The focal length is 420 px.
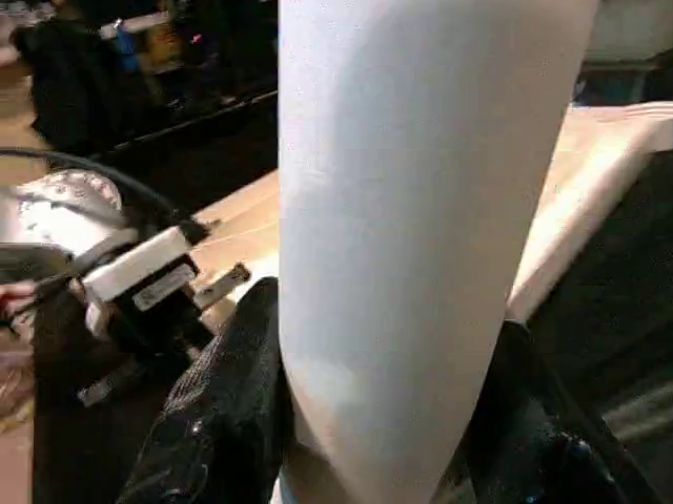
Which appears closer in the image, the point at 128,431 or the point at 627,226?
the point at 128,431

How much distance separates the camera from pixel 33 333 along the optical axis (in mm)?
325

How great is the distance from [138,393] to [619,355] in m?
0.271

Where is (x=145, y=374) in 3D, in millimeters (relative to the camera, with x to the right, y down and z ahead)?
(-121, 76, 263)

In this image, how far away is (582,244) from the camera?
0.299 meters

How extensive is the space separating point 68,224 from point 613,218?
39.6 cm

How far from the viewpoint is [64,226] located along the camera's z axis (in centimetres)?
27.1

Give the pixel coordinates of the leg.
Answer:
(420,230)

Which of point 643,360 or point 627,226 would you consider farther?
point 627,226

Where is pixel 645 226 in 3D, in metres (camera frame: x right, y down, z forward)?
(0.229, -0.022, 0.307)

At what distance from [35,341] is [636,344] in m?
0.401

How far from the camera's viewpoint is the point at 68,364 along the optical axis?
0.285m

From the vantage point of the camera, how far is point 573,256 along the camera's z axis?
29.0cm

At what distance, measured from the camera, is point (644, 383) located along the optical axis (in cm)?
19.9

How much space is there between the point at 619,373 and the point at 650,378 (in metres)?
0.012

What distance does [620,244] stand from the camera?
0.966ft

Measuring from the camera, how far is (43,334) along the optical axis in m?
0.321
